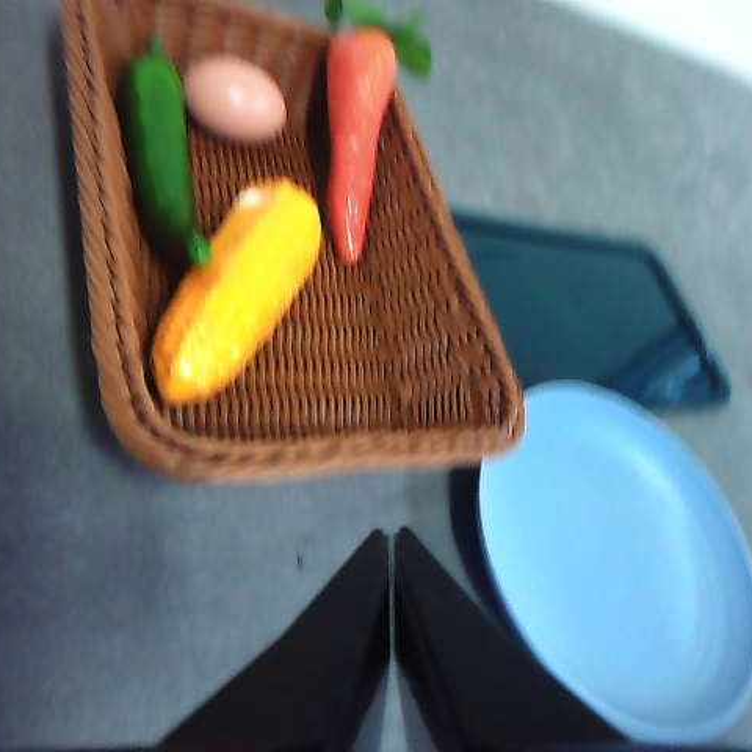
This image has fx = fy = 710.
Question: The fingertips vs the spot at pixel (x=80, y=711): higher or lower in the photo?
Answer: Higher

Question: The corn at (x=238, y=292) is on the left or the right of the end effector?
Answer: Left

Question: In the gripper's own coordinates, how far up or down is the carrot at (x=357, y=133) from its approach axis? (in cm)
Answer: 5.8cm up

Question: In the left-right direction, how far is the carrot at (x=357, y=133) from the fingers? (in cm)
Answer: 2.1cm to the left

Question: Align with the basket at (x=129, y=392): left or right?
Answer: Left

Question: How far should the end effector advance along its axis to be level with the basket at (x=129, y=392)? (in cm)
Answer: Roughly 13.2cm

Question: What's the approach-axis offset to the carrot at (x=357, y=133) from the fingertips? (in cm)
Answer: Roughly 33.1cm

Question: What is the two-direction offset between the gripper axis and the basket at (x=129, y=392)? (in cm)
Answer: 9.5cm to the left / 2.4cm down

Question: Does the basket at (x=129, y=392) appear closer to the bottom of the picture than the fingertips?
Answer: No

